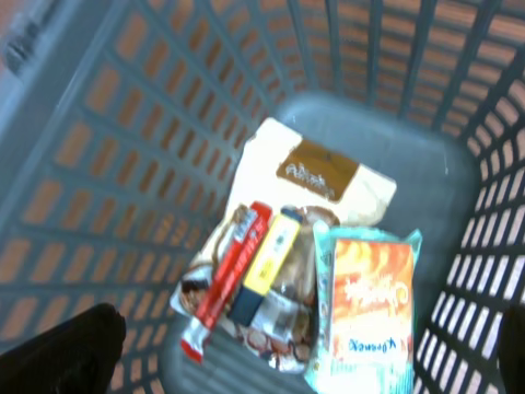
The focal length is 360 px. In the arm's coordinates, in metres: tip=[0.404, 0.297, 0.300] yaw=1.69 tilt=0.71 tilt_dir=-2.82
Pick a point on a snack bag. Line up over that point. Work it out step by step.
Snack bag: at (361, 362)
Where the gripper would land: (338, 300)
Offset right in the image ≈ 0.014 m
Offset up in the image ≈ -0.039 m
Image right, in the arm's axes = (cos(yaw), sin(yaw)) = (cos(1.69), sin(1.69)) = (-0.119, 0.993)
Image up, in the arm's axes = (-sin(yaw), cos(yaw)) = (-0.993, -0.119)
Move = offset right × image right + offset up × image up = 0.014 × (-0.119, 0.993) + (-0.039) × (-0.993, -0.119) = (0.037, 0.019) m
Goal = tip + move = (0.404, 0.297) + (0.037, 0.019) = (0.441, 0.316) m
Length of the move = √(0.037² + 0.019²) = 0.042 m
Lined up to begin with (within 0.02 m)? 0.042 ≥ 0.02, so no
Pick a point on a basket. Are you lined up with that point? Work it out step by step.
Basket: at (482, 96)
Where the gripper would land: (338, 300)
Offset right in the image ≈ 0.113 m
Offset up in the image ≈ 0.155 m
Image right, in the arm's axes = (cos(yaw), sin(yaw)) = (cos(1.69), sin(1.69)) = (-0.119, 0.993)
Image up, in the arm's axes = (-sin(yaw), cos(yaw)) = (-0.993, -0.119)
Move = offset right × image right + offset up × image up = 0.113 × (-0.119, 0.993) + 0.155 × (-0.993, -0.119) = (-0.167, 0.094) m
Goal = tip + move = (0.404, 0.297) + (-0.167, 0.094) = (0.237, 0.391) m
Length of the move = √((-0.167)² + 0.094²) = 0.192 m
Lined up (within 0.02 m)? 0.192 ≥ 0.02, so no
